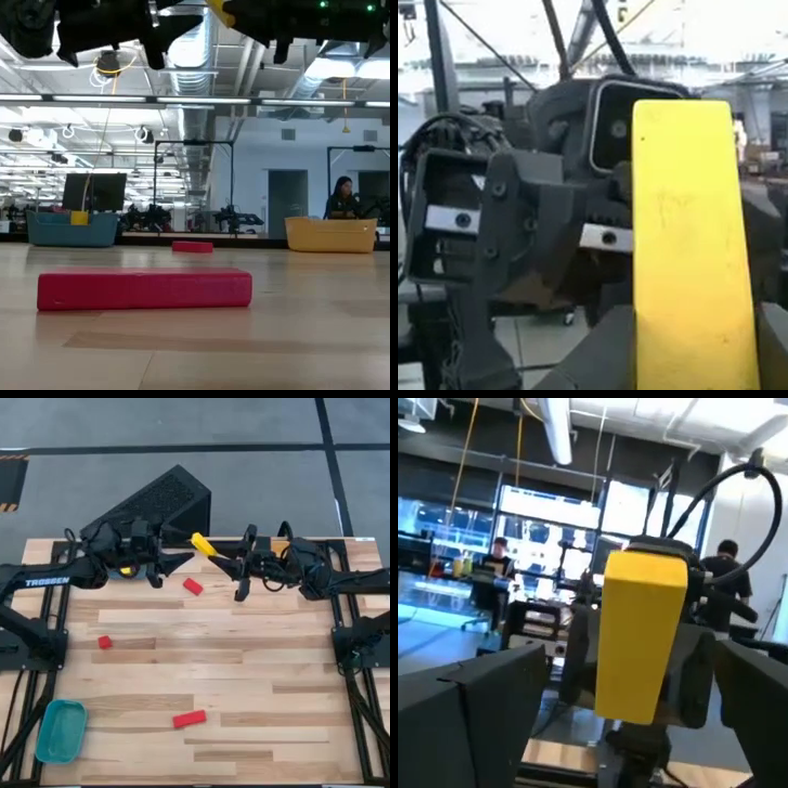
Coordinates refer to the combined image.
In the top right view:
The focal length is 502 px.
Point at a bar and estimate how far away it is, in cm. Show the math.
Position in the image: (692, 257)
Opposite edges: (633, 260), (748, 257)
Size in pixels = √((748 - 633)² + (260 - 257)²) = 115 px
Physical size ≈ 2.6 cm
Distance = focal length · physical size / size in pixels = 502 · 2.6 / 115 = 11.3 cm
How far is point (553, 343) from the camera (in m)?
3.176
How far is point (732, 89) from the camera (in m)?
4.891
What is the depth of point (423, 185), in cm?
20.1
